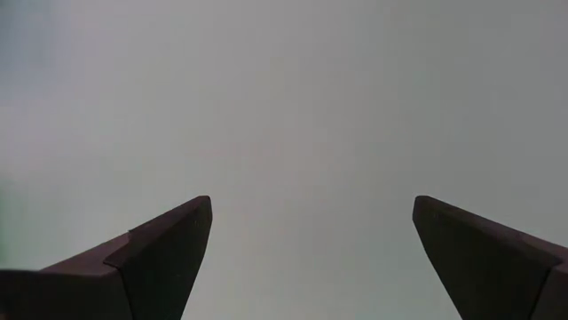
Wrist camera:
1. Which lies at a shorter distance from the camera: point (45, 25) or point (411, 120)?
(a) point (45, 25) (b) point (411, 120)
(b)
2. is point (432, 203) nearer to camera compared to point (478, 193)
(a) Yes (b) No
(a)
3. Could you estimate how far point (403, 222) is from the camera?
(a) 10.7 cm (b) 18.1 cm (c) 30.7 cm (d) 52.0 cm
(b)
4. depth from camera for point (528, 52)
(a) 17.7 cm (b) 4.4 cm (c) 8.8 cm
(a)
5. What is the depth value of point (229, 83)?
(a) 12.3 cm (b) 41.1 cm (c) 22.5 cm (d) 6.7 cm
(c)
